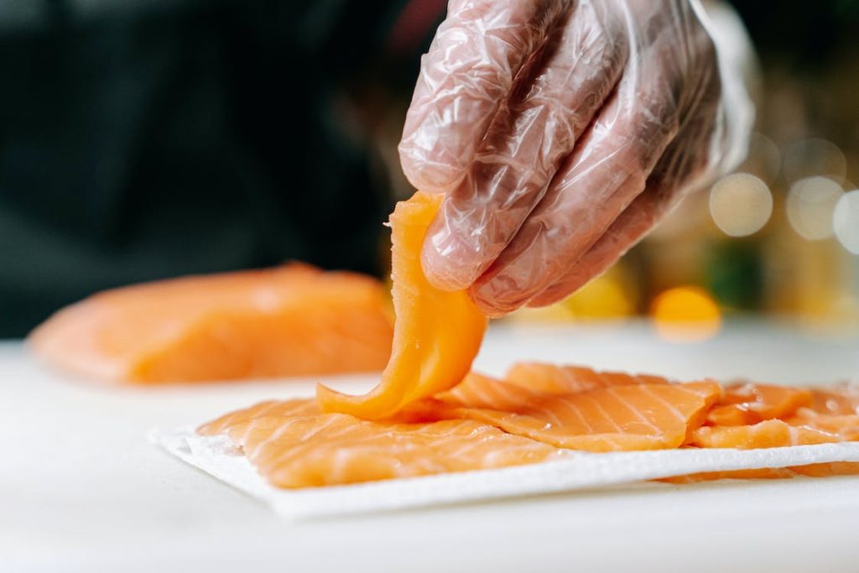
- Is the salmon fillet @ (222, 328) set back farther from the camera than the surface at (430, 413)?
- Yes.
- Guess how far the surface at (255, 123) is from the lens. I need it in meters.
- Somewhere near 0.758 m.
- Along the viewing direction, how far away is the surface at (462, 478) (meters)?
- Depth: 0.371 m.
- What depth would a depth sensor at the camera report for the surface at (281, 2) (meters)?
- Estimated at 0.757 m.
- What's the distance between the salmon fillet @ (222, 328) and the surface at (255, 123) (meters)?
- It comes to 0.198 m.
- In the actual world, the surface at (281, 2) is how far from the surface at (462, 478) (meters)?
- They're about 0.438 m apart.
